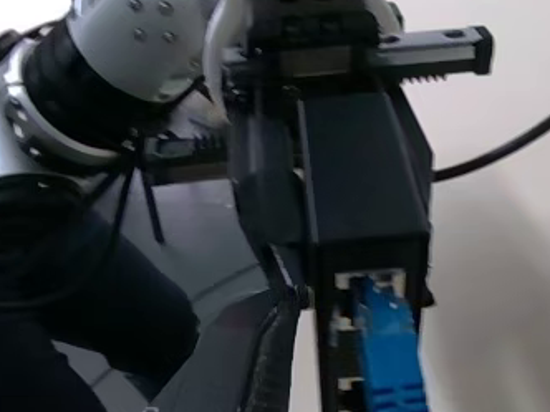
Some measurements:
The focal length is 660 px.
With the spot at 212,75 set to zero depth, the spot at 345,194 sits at -8.5cm.
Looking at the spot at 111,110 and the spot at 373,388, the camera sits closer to the spot at 373,388.
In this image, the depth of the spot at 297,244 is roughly 12.9cm.
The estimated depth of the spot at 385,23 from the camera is 18.1cm.
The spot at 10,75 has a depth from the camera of 30.5cm.
